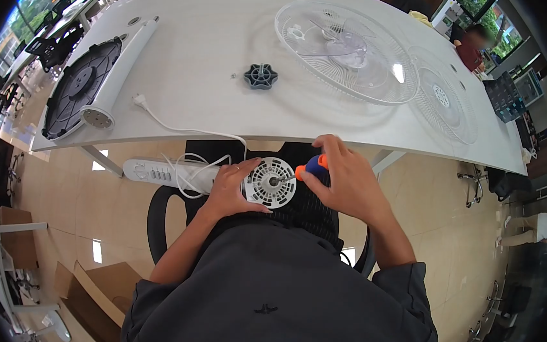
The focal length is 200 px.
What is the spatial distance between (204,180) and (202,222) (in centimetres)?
11.5

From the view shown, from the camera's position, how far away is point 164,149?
120.0 cm

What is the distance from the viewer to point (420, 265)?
0.276 meters

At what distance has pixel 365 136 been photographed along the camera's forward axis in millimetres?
433

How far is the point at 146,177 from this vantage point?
1.536ft

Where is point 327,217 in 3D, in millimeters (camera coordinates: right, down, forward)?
(136, 117, 481)

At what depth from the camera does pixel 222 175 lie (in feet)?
1.343

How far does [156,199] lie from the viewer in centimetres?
45.4

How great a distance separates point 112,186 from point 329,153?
138.8cm

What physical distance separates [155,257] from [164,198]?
161mm

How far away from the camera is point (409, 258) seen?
0.283 metres

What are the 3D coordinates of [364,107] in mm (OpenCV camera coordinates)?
(235, -165, 453)

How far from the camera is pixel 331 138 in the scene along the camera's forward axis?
273 mm

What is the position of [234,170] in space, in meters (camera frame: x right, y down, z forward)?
(-0.081, 0.000, 0.412)

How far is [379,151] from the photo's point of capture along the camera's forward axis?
0.843 m

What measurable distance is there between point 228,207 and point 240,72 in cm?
31.8
